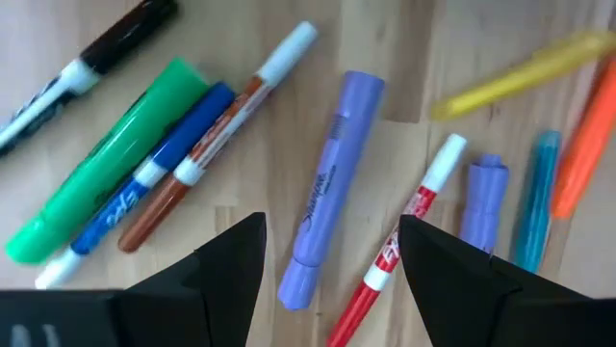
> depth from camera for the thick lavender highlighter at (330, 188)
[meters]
roughly 0.148 m
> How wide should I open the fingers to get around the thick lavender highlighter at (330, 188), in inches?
roughly 0.7 in
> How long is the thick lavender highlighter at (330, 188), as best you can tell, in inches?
roughly 4.8 in
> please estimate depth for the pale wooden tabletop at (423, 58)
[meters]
roughly 0.153 m
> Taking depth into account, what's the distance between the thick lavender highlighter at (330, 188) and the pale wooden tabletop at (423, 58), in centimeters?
roughly 7.9 cm
